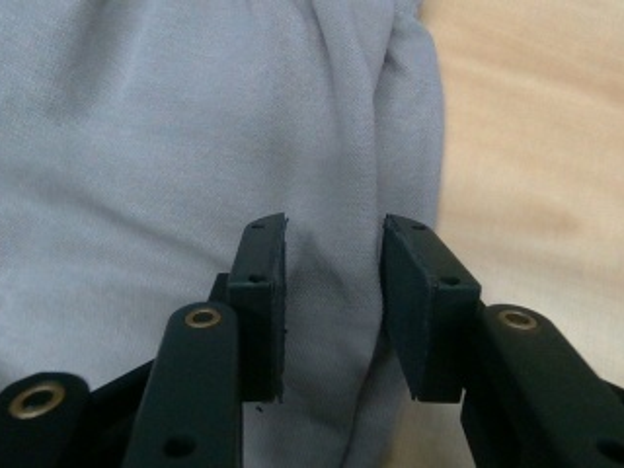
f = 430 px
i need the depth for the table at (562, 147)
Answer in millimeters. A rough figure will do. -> 135 millimetres
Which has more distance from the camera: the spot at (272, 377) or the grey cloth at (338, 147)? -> the grey cloth at (338, 147)
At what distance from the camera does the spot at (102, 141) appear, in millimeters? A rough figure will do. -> 121 millimetres
